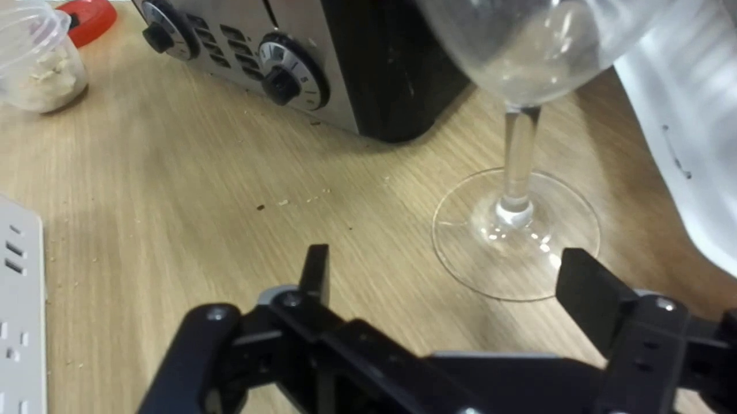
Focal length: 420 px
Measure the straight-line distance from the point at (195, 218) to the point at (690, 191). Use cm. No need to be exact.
25 centimeters.
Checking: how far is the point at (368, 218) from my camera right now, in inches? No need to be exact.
9 inches.
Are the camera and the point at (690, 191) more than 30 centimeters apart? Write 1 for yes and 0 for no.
0
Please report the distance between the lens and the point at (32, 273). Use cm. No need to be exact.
23 centimeters.
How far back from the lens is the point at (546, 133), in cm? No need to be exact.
24 centimeters.
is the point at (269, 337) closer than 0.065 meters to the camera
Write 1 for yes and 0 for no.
0
